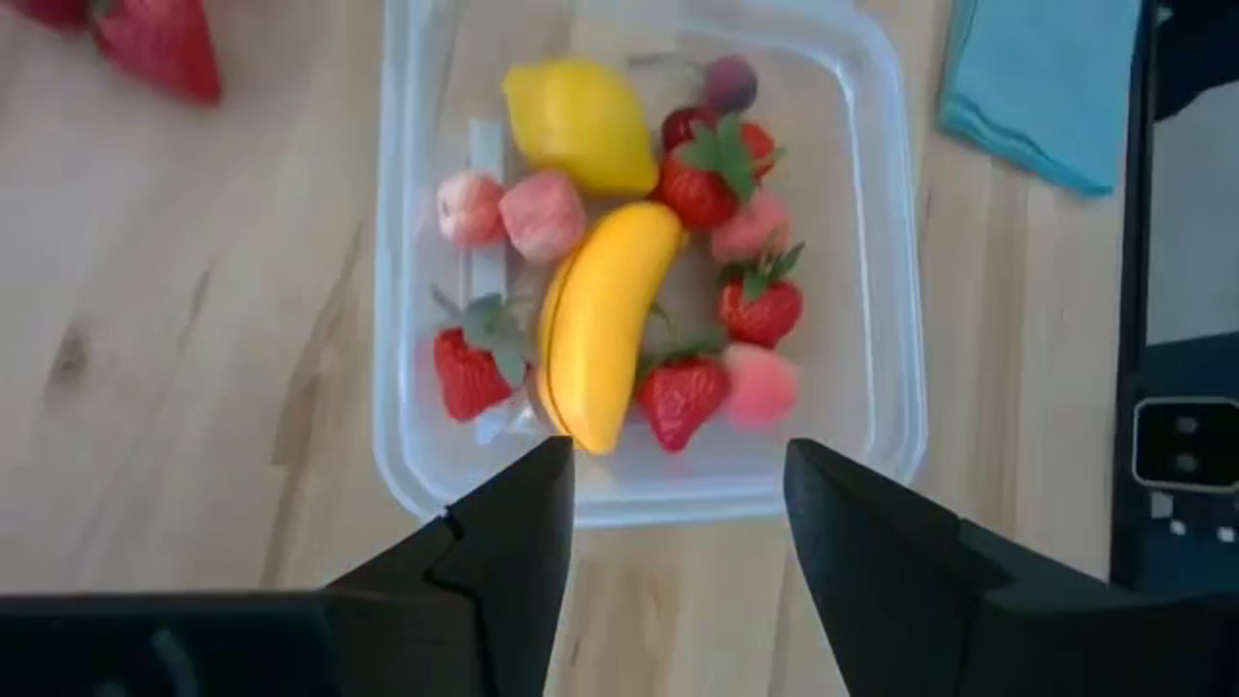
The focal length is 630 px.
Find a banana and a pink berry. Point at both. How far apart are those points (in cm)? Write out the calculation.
Banana: at (608, 279), depth: about 21.4 cm
Pink berry: at (471, 192), depth: about 21.1 cm
Gap in the image plane: about 5.5 cm
Depth gap = 21.4 - 21.1 = 0.3 cm
Total distance = sqrt(gap in the image plane^2 + depth gap^2) = sqrt(5.5^2 + 0.3^2) = 5.5 cm
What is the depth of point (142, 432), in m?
0.194
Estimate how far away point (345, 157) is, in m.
0.222
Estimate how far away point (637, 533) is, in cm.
24.2
